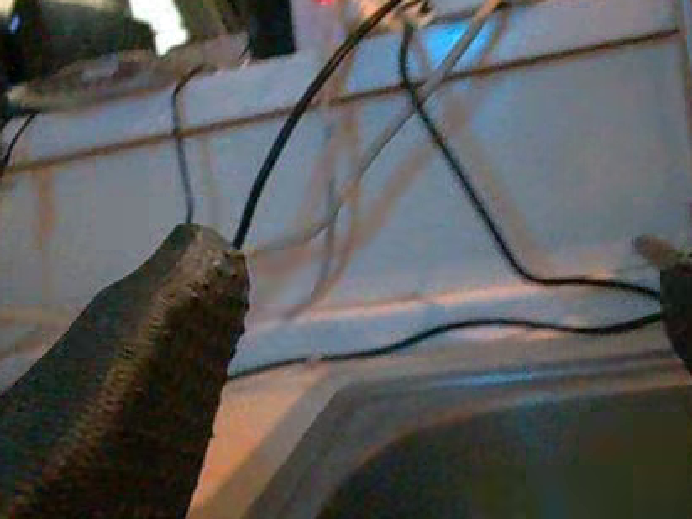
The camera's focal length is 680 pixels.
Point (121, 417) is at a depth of seven centimetres.
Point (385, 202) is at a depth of fifty-one centimetres.
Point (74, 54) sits sixty-two centimetres from the camera.
